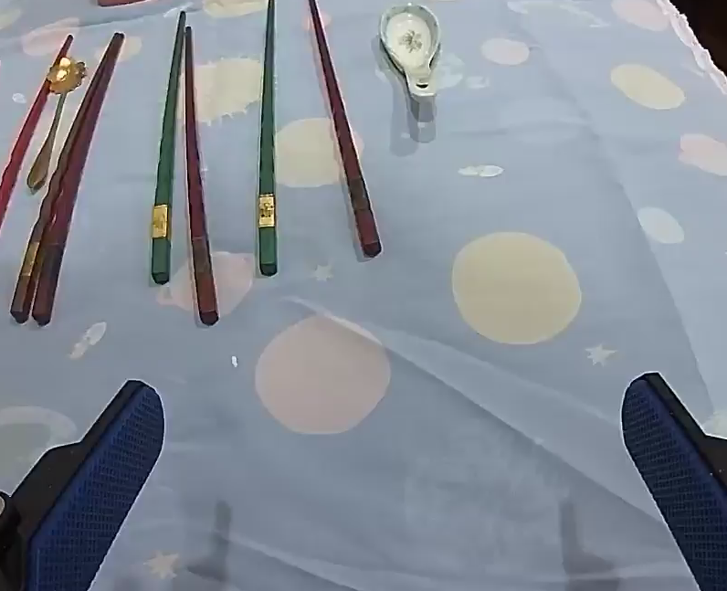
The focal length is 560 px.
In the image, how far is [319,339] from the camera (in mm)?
211

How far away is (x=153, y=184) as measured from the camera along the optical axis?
0.866ft

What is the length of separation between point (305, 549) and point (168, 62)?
0.300 metres

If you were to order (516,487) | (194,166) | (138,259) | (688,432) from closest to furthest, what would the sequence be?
(688,432)
(516,487)
(138,259)
(194,166)

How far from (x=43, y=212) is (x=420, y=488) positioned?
0.218 meters

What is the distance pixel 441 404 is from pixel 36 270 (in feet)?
0.616

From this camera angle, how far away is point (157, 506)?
0.172 metres

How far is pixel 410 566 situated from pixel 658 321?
0.133 metres

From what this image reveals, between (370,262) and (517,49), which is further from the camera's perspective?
(517,49)

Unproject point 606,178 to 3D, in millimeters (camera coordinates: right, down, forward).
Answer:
(117, -54, 250)

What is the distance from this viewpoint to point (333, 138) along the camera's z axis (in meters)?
0.278

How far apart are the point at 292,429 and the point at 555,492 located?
3.53 inches

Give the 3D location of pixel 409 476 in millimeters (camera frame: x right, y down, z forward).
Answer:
(14, 59, 177)

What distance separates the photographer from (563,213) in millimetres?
239

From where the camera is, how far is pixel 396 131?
27.9 cm

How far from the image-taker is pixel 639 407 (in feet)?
0.338

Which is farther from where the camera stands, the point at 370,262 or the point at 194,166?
the point at 194,166

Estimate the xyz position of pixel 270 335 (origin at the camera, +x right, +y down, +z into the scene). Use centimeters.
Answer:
(-3.5, 1.6, 21.3)

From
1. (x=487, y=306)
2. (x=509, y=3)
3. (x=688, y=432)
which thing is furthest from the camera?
(x=509, y=3)

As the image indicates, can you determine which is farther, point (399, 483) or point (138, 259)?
point (138, 259)

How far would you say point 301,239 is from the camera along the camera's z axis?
0.242 meters

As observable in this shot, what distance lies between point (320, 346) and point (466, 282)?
6.3 cm

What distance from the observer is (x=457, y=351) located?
20.4 centimetres
